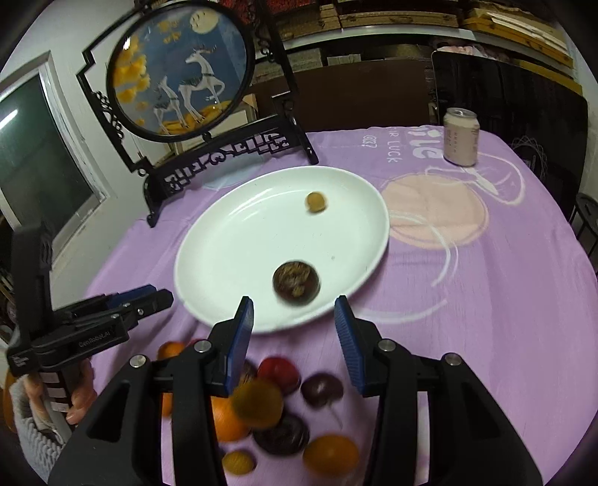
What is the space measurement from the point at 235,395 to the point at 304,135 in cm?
42.4

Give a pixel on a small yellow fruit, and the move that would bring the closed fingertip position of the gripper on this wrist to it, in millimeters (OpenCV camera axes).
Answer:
[317, 202], offset (26, -89, 160)

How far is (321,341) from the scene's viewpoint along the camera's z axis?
18.4 cm

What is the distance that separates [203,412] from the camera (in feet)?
0.16

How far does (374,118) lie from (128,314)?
3.624ft

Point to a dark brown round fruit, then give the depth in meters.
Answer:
(296,283), 0.196 meters

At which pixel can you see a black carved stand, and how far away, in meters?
[179, 71], 0.297 meters

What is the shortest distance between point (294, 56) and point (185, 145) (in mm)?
857

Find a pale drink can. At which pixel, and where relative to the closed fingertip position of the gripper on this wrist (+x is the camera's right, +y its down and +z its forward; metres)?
(462, 137), offset (0.259, -0.204, 0.132)

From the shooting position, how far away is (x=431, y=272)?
0.19 metres

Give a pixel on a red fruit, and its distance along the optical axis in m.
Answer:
[279,370], 0.151 m

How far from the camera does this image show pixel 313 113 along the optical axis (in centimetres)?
99.2

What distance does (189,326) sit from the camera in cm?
22.7

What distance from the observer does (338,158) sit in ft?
1.32

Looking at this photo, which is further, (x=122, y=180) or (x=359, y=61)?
(x=122, y=180)

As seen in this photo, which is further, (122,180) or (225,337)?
(122,180)

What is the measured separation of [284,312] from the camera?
0.20 metres

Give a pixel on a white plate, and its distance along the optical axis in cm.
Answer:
(243, 243), 29.5 cm

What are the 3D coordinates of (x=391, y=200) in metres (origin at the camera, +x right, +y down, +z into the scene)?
(0.127, -0.058, 0.283)

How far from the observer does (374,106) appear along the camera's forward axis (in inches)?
33.88

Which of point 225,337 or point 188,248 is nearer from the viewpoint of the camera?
point 225,337

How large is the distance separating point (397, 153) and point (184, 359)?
42.8cm

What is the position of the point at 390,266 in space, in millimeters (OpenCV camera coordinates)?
(94, 22, 215)
